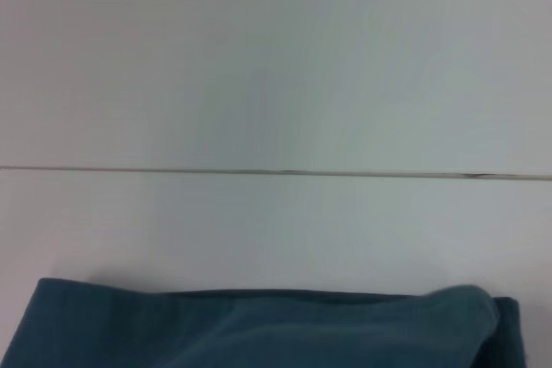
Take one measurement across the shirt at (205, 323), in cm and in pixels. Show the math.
True size ≈ 26.1 cm
Endpoints: (20, 323), (519, 323)
Size in the image = 519 − 20 = 499 px
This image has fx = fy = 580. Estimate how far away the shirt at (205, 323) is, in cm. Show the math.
Distance from the camera = focal length × true size / size in the image = 580 × 26.1 / 499 = 30.3 cm
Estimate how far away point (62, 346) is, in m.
0.313
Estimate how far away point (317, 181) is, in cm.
35.2
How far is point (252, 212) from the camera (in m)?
0.351
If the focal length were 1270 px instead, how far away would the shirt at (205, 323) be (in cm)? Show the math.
Distance from the camera = focal length × true size / size in the image = 1270 × 26.1 / 499 = 66.4 cm
